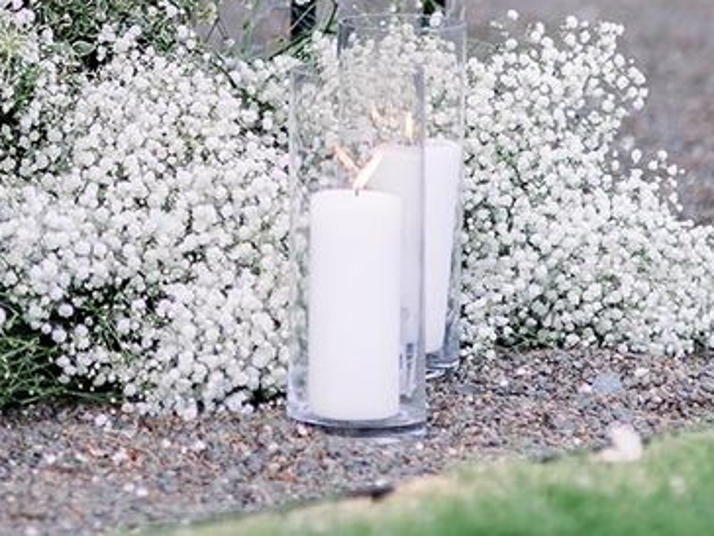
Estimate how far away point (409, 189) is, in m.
6.191
